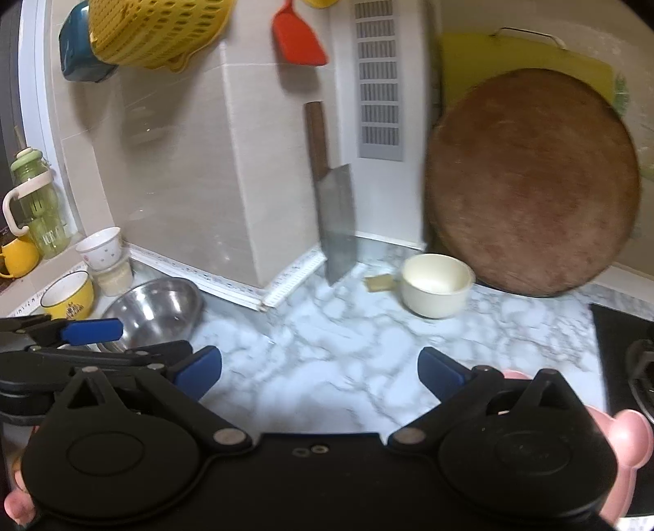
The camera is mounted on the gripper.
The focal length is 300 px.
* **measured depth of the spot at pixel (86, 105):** 414 mm
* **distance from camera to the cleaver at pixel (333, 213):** 470 mm
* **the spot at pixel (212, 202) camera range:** 354 mm
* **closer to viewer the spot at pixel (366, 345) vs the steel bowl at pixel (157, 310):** The spot at pixel (366, 345)
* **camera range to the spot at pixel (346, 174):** 467 mm
